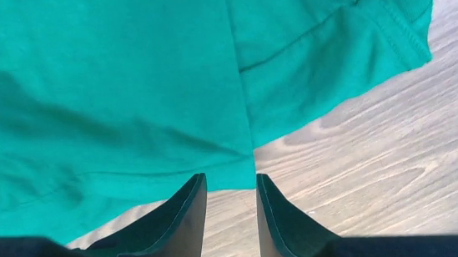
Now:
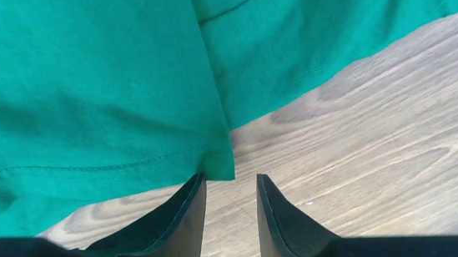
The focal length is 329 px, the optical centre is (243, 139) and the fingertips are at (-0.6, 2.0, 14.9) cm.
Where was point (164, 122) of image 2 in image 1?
[207, 140]
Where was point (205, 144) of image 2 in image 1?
[235, 159]
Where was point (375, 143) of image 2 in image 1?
[365, 162]
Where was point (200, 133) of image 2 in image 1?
[232, 150]
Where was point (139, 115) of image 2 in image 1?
[189, 135]
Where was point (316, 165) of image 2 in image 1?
[318, 179]
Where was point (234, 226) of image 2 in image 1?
[250, 230]
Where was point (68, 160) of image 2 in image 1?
[134, 167]
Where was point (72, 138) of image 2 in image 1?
[139, 150]
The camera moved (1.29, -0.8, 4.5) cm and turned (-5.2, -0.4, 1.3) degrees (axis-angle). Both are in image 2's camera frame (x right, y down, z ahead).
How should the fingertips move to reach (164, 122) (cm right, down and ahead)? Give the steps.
In image 1: (207, 140)
Lens distortion: small
With the camera's turn undone = (207, 140) rotated by (5.2, 0.4, -1.3) degrees = (209, 111)
Shift in x = 209 − 164 = 45 px
Pixels from centre = 209 − 243 = -34 px
Depth = (focal length × move right − pixels from centre × move ahead) / shift = (329 × 1.29 − (-34) × 4.5) / 45 = (424.41 − (-153)) / 45 = 577.41 / 45 = 12.8 cm
Right of the camera = (x − centre x) × depth / focal length = (164 − 243) × 12.8 / 329 = -3.1 cm
Down from the camera = (y − centre y) × depth / focal length = (122 − 139) × 12.8 / 329 = -0.7 cm
Offset = (right, down, depth) − fingertips = (-3.1, -0.7, 12.8) − (-0.6, 2.0, 14.9) = (-2.5, -2.7, -2.1) cm
Between the fingers? no
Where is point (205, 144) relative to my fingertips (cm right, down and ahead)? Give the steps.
In image 1: (235, 159)
Lens distortion: small
With the camera's turn undone = (235, 159) rotated by (5.2, 0.4, -1.3) degrees = (237, 129)
Shift in x = 237 − 205 = 32 px
Pixels from centre = 237 − 243 = -6 px
Depth = (focal length × move right − pixels from centre × move ahead) / shift = (329 × 1.29 − (-6) × 4.5) / 32 = (424.41 − (-27)) / 32 = 451.41 / 32 = 14.1 cm
Right of the camera = (x − centre x) × depth / focal length = (205 − 243) × 14.1 / 329 = -1.6 cm
Down from the camera = (y − centre y) × depth / focal length = (144 − 139) × 14.1 / 329 = 0.2 cm
Offset = (right, down, depth) − fingertips = (-1.6, 0.2, 14.1) − (-0.6, 2.0, 14.9) = (-1.0, -1.8, -0.8) cm
Between the fingers? maybe
